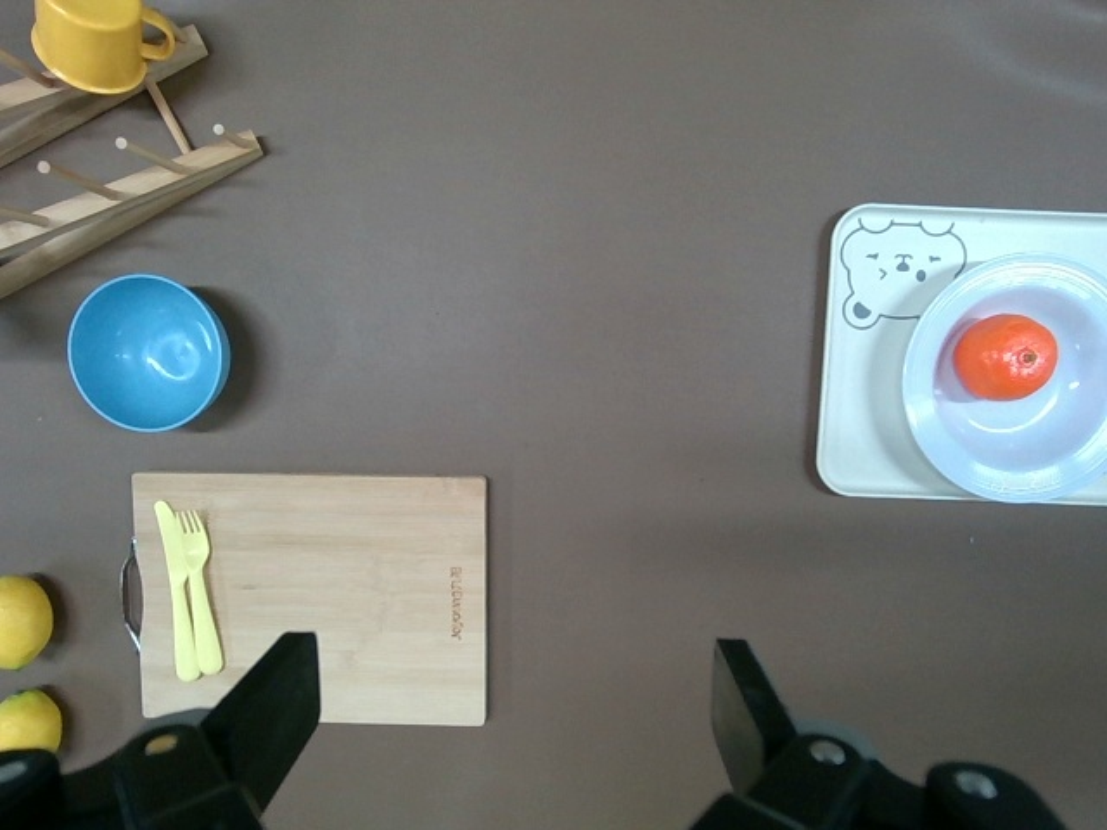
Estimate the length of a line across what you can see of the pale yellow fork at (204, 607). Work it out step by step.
Actual span ≈ 15.6 cm
Opposite edges: (190, 511), (214, 674)
Span in the image = √((214 - 190)² + (674 - 511)²) = 165 px
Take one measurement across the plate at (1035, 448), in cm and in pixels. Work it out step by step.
Actual span ≈ 22.2 cm
Opposite edges: (1004, 258), (1004, 500)
Span in the image = 500 - 258 = 242 px
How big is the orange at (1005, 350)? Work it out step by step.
Actual span ≈ 7.5 cm
Opposite edges: (1005, 313), (1005, 400)
Span in the image = 400 - 313 = 87 px
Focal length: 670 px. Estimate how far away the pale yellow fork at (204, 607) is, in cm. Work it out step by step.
Depth = focal length · actual span / span in the image = 670 · 15.6 / 165 = 63.3 cm
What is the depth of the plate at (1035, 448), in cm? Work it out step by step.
Depth = focal length · actual span / span in the image = 670 · 22.2 / 242 = 61.5 cm
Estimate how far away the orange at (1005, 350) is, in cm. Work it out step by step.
Depth = focal length · actual span / span in the image = 670 · 7.5 / 87 = 57.8 cm
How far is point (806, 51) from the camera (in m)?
0.60
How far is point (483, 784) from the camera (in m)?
0.65
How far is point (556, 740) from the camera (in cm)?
64.7
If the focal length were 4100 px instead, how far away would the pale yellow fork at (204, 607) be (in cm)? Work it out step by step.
Depth = focal length · actual span / span in the image = 4100 · 15.6 / 165 = 387.6 cm
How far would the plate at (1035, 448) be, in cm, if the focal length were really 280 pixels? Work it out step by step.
Depth = focal length · actual span / span in the image = 280 · 22.2 / 242 = 25.7 cm
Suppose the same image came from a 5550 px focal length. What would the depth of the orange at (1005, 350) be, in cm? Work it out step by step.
Depth = focal length · actual span / span in the image = 5550 · 7.5 / 87 = 478.4 cm
